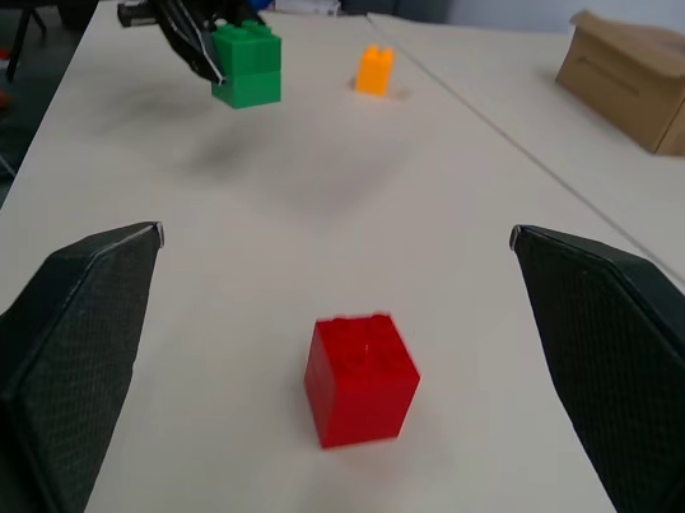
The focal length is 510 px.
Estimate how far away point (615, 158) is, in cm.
44.3
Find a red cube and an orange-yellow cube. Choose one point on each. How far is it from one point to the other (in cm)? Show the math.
Red cube: at (362, 378), depth ≈ 16.9 cm
Orange-yellow cube: at (377, 61), depth ≈ 48.2 cm
Difference across the image ≈ 20.2 cm
Depth difference = 48.2 - 16.9 = 31.3 cm
Distance = sqrt(difference across the image^2 + depth difference^2) = sqrt(20.2^2 + 31.3^2) = 37.3 cm
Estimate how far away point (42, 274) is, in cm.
6.9
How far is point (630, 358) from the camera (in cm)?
6.5
